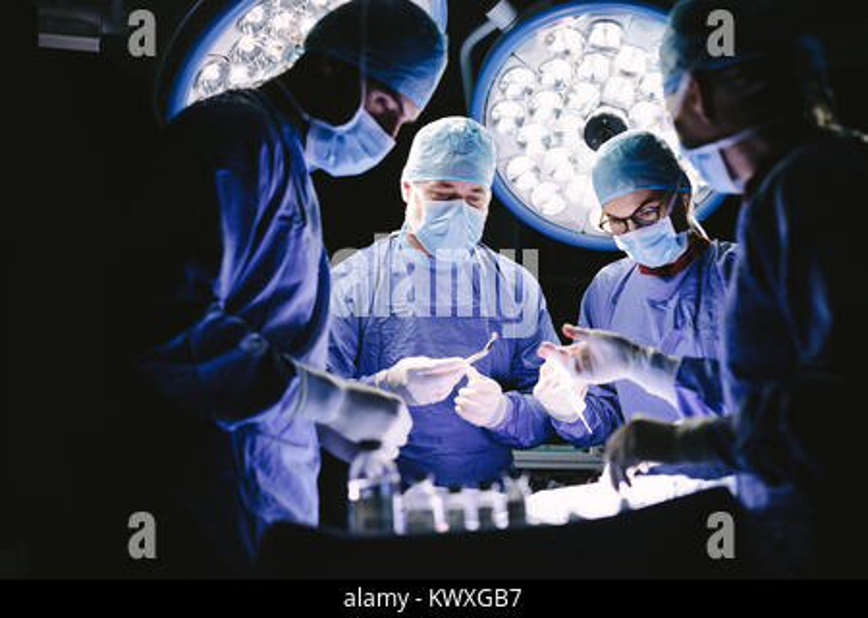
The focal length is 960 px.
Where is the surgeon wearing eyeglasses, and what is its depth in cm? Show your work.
Pixel: (643, 286)
Edge pixels: (604, 441), (670, 151)
Size in pixels = √((670 − 604)² + (441 − 151)²) = 297 px
Actual size ≈ 75.7 cm
Distance from the camera = focal length × actual size ÷ size in pixels = 960 × 75.7 ÷ 297 = 244.7 cm
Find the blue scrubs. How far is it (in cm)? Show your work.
Pixel: (232, 315)
Edge pixels: (224, 95), (247, 566)
Size in pixels = √((247 − 224)² + (566 − 95)²) = 472 px
Actual size ≈ 85.4 cm
Distance from the camera = focal length × actual size ÷ size in pixels = 960 × 85.4 ÷ 472 = 173.7 cm
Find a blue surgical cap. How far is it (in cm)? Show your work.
Pixel: (637, 167)
Edge pixels: (595, 168), (679, 167)
Size in pixels = √((679 − 595)² + (168 − 167)²) = 84 px
Actual size ≈ 21.1 cm
Distance from the camera = focal length × actual size ÷ size in pixels = 960 × 21.1 ÷ 84 = 241.1 cm
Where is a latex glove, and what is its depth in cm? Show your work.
Pixel: (614, 362)
Edge pixels: (542, 344), (674, 377)
Size in pixels = √((674 − 542)² + (377 − 344)²) = 136 px
Actual size ≈ 29.3 cm
Distance from the camera = focal length × actual size ÷ size in pixels = 960 × 29.3 ÷ 136 = 206.8 cm
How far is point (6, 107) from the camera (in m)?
1.893
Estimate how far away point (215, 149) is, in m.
1.734
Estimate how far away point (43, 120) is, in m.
1.986
